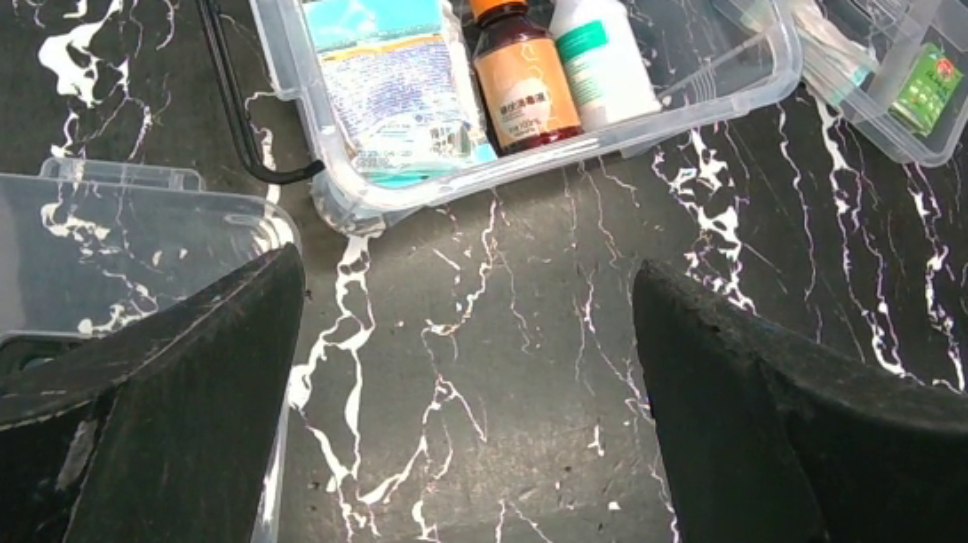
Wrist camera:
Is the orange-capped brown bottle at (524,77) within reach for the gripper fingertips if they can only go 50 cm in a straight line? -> Yes.
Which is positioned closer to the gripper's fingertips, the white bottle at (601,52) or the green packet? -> The white bottle.
